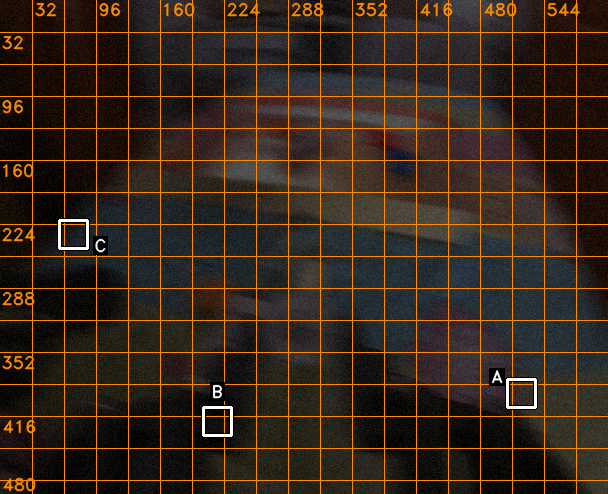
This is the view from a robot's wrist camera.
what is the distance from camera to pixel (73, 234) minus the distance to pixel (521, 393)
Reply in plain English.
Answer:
That's about 13.0 cm.
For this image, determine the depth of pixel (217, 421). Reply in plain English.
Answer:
About 6.6 cm.
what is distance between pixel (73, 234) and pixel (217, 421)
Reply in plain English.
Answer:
They're about 31.6 cm apart.
